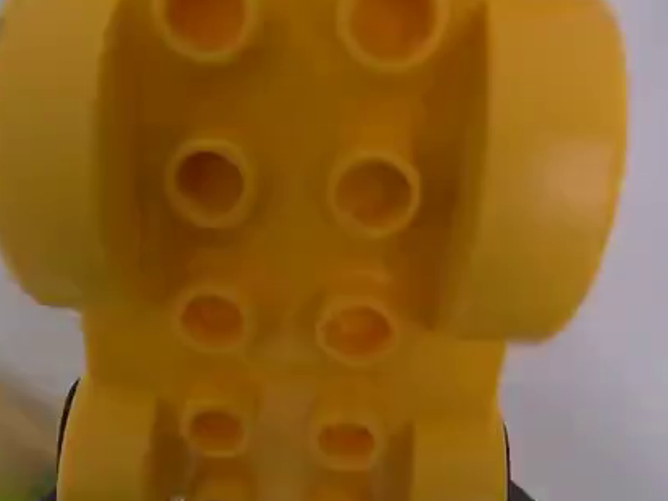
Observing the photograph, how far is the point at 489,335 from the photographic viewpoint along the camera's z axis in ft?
0.212

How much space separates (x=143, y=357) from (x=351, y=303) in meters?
0.028

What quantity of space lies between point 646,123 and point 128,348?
170 millimetres

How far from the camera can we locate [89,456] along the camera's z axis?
0.244 ft

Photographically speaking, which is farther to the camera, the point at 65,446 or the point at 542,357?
the point at 542,357

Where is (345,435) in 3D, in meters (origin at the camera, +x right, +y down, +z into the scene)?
(0.001, 0.024, 0.081)

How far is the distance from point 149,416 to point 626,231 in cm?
16.8

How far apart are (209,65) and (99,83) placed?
1.2 cm

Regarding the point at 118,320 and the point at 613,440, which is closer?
the point at 118,320

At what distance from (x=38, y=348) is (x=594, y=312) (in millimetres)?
189

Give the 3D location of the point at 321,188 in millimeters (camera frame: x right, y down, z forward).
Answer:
(-1, -7, 68)

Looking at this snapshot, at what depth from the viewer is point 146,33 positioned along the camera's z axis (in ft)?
0.204

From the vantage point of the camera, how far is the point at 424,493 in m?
0.075

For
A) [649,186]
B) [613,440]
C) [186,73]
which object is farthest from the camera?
[613,440]

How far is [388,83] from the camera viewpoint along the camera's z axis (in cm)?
6.4

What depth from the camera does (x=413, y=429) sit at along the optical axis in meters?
0.079

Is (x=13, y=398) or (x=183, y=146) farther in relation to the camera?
(x=13, y=398)

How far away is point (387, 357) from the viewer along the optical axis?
0.250 ft

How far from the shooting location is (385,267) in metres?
0.072

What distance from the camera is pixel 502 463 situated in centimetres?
7.8

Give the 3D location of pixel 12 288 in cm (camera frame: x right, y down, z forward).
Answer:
(-11.2, 1.3, 21.0)

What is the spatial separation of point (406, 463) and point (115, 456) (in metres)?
0.036

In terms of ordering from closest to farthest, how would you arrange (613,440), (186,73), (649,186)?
(186,73)
(649,186)
(613,440)
